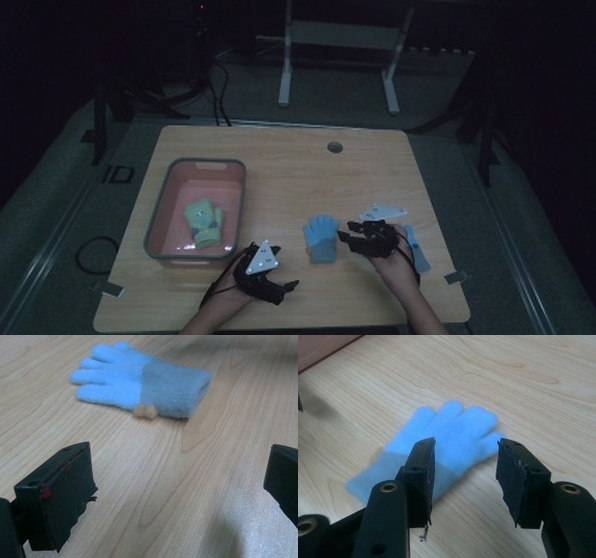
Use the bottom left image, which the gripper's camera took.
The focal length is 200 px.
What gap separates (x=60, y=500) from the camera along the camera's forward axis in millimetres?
72

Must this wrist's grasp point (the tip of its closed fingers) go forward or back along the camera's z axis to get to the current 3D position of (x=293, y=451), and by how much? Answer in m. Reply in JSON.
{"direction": "back", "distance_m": 0.034}

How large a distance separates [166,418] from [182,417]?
1.4cm

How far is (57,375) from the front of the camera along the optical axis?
207 mm

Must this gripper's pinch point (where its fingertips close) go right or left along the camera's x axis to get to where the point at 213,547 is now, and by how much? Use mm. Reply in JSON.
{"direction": "right", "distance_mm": 18}

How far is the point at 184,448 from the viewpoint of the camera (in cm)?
14.5

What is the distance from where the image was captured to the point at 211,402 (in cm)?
17.6

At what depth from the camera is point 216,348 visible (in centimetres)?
23.7

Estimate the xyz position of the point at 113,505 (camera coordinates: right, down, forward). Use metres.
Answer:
(-0.020, 0.035, 0.120)

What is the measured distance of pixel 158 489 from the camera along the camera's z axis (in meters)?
0.12

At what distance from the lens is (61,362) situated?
0.22 meters

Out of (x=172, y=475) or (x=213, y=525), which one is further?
(x=172, y=475)

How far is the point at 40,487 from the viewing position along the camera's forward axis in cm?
6.3

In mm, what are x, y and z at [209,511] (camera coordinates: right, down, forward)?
(35, 38, 115)

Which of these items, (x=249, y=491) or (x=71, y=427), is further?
(x=71, y=427)

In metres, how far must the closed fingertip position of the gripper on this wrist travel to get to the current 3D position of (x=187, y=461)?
0.03

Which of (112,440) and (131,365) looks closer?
(112,440)

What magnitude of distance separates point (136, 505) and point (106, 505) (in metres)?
0.02

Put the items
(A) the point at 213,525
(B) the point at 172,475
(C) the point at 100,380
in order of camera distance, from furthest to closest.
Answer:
(C) the point at 100,380, (B) the point at 172,475, (A) the point at 213,525

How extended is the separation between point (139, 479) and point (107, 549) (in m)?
0.04

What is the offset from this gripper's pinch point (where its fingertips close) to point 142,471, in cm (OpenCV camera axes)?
(-2.0, 0.9, 2.1)

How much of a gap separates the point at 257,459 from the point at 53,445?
0.477ft

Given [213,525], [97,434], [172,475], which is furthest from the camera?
[97,434]

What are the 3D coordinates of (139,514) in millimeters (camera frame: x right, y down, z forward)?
(-5, 39, 116)

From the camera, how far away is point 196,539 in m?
0.11

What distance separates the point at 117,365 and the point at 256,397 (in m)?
0.13

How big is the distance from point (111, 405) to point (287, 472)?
0.14 metres
